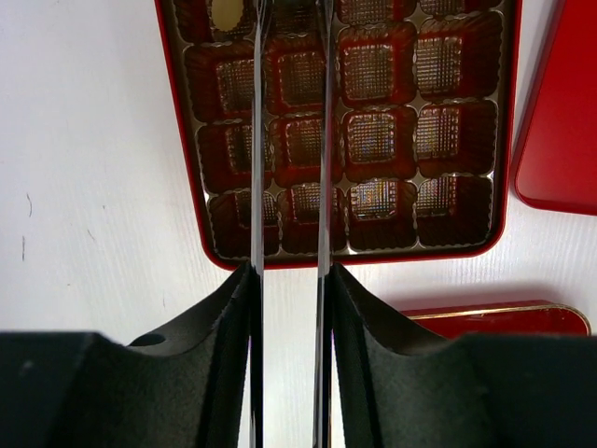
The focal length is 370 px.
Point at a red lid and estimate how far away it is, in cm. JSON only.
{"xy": [556, 177], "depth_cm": 25.1}
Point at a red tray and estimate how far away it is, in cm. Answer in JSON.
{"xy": [425, 67], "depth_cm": 20.0}
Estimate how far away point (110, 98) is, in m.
0.26
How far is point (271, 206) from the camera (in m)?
0.23
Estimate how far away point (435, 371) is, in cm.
4.4
